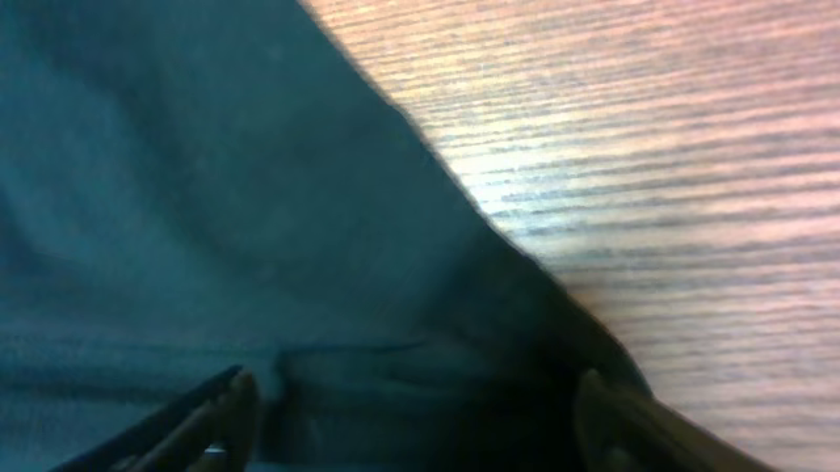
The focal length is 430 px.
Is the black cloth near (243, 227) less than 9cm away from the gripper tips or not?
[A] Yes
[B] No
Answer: A
